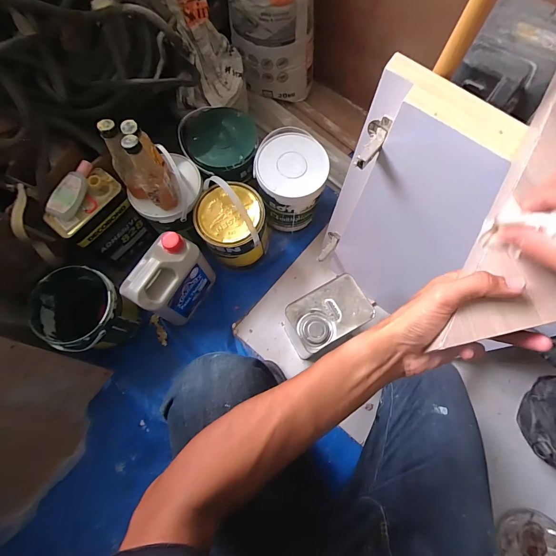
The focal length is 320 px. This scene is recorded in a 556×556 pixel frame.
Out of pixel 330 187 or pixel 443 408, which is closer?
pixel 443 408

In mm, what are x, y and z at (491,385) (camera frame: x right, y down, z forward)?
(518, 262, 778)

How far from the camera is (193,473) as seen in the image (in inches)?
11.10

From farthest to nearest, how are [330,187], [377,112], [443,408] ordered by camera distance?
[330,187], [443,408], [377,112]

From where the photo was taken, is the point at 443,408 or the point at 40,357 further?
the point at 40,357

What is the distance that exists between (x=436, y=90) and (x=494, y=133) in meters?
0.09

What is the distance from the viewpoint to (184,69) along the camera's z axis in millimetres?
774

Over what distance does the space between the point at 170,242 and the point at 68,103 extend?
0.34 metres

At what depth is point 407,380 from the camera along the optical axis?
585 mm

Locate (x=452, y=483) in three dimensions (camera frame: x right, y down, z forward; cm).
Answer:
(25.7, 30.3, 47.1)

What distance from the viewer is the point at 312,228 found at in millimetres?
908

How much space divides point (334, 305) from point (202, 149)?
489mm

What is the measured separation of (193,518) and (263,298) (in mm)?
618

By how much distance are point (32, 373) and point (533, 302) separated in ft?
2.66

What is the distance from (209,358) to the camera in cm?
39.4

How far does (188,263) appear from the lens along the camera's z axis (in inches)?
27.48

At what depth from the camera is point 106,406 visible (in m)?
0.77

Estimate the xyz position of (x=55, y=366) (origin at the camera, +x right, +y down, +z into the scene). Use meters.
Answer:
(-0.474, 0.188, 0.681)

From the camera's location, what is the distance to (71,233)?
0.69 m

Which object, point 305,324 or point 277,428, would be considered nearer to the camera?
point 277,428

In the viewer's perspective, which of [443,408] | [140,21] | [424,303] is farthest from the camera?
[140,21]

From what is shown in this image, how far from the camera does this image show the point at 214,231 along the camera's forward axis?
0.71m

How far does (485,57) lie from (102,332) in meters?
0.78
